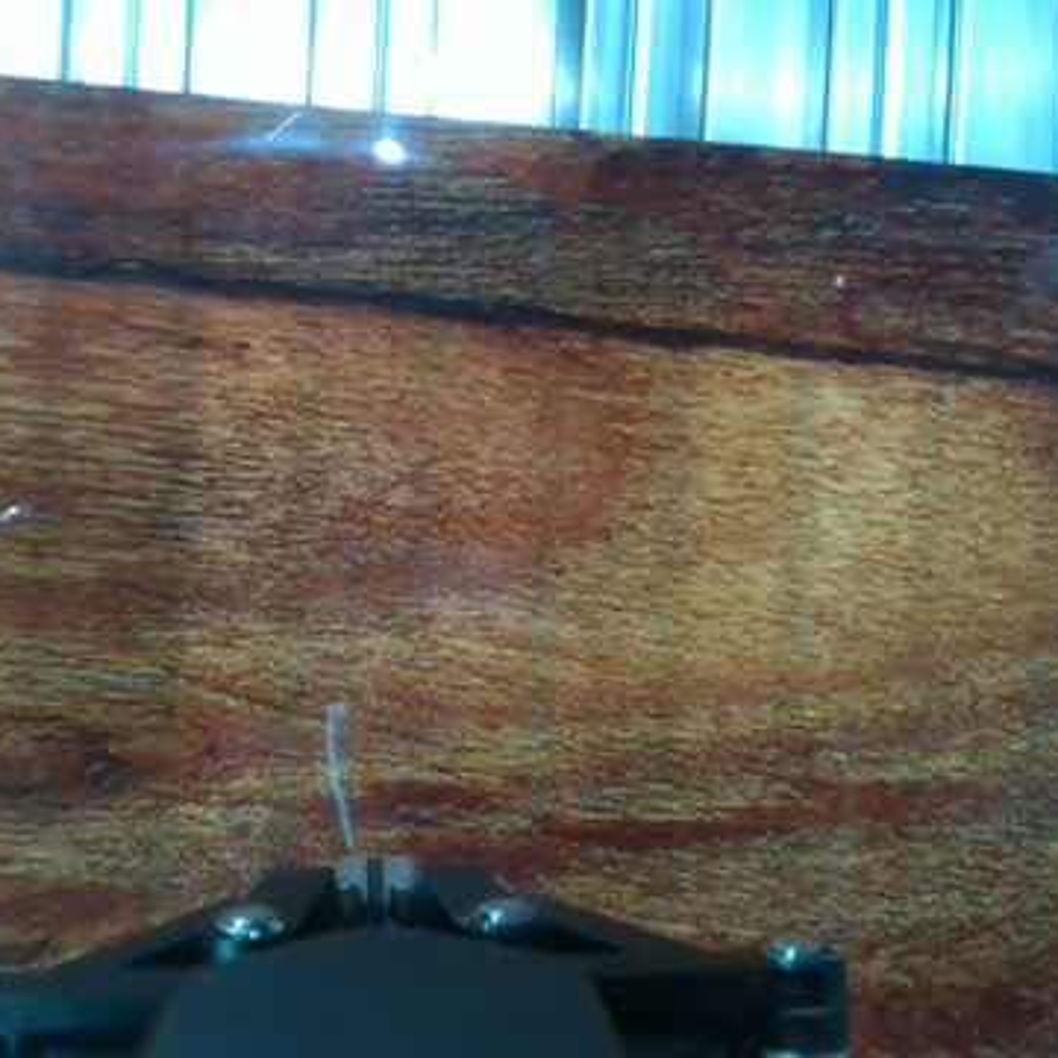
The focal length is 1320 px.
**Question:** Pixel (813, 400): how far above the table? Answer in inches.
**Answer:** 0.0 inches

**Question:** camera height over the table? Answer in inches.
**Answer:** 16.7 inches

